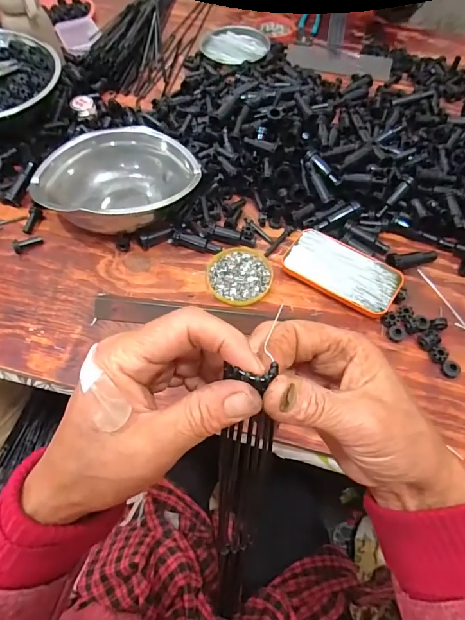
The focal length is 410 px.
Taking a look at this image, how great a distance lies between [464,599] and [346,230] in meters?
0.420

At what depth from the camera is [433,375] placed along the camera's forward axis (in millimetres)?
470

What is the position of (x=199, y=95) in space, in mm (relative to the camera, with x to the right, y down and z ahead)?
(-59, -381, 721)

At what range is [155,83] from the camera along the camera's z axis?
76.3cm

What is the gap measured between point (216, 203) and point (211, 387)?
0.425 metres

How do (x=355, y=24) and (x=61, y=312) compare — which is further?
(x=355, y=24)

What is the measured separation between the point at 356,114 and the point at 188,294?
0.448m

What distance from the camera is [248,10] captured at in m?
0.923

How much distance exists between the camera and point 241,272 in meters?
0.535

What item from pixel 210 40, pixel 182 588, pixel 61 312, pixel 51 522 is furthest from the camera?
pixel 210 40

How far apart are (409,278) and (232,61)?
559 mm

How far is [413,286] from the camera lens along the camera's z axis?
1.736 feet

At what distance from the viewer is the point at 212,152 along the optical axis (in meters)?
0.613

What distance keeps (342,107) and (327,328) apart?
61.3 centimetres

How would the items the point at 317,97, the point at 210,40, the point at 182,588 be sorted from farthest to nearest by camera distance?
the point at 210,40
the point at 317,97
the point at 182,588

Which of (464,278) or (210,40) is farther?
(210,40)

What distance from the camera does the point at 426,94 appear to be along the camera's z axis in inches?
27.82

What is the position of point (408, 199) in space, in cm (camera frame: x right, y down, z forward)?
(25.2, -15.8, 58.2)

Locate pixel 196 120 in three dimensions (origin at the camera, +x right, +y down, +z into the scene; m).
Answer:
(-0.058, -0.308, 0.661)

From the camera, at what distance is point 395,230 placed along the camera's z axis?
57.4cm

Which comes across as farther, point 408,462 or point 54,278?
point 54,278

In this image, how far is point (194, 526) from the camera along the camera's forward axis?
23.21 inches

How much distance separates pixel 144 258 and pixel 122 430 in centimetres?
38.5
